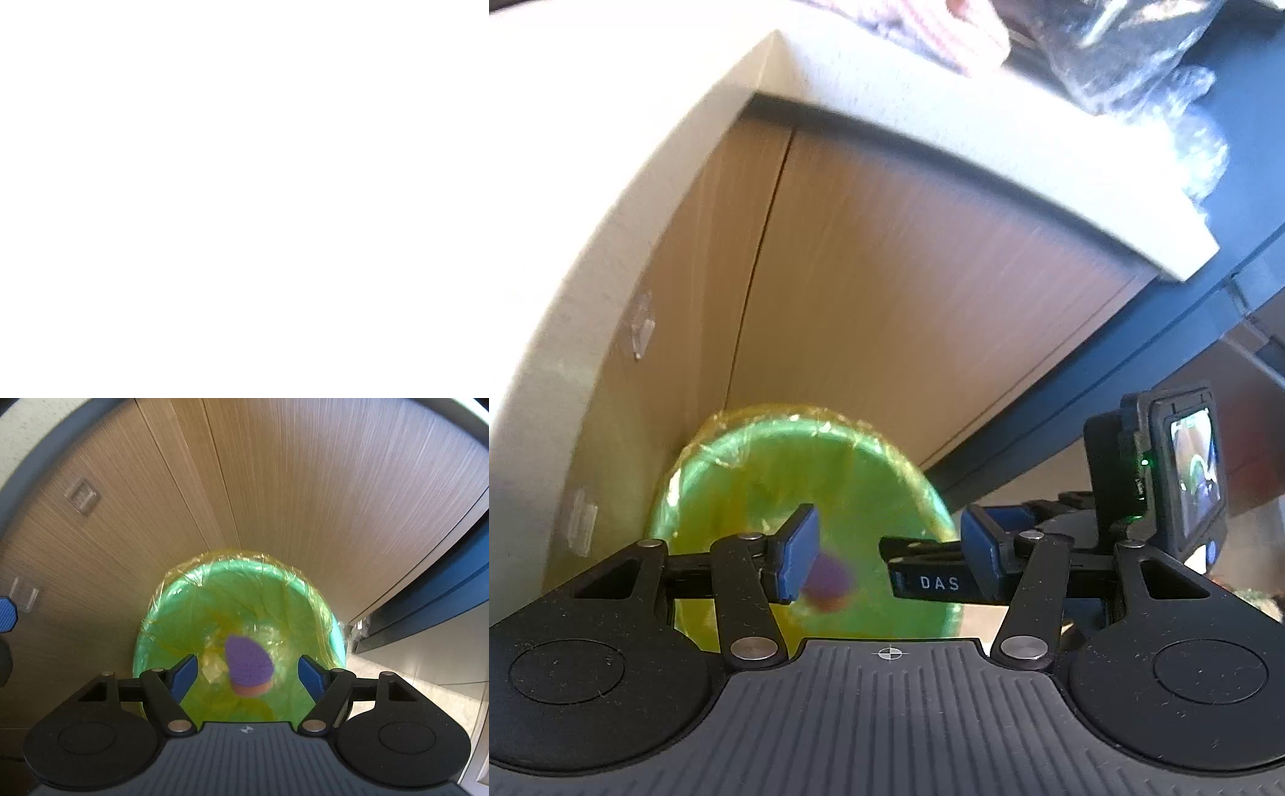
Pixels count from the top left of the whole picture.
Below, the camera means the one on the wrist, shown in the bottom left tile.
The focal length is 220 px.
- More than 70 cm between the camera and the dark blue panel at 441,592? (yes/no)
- no
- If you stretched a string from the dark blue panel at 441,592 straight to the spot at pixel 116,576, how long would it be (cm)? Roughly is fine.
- 52 cm
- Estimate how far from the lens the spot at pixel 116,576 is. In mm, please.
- 254 mm
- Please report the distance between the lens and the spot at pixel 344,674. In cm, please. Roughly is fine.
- 9 cm
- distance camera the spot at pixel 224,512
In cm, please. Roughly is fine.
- 38 cm
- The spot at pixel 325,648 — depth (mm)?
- 301 mm
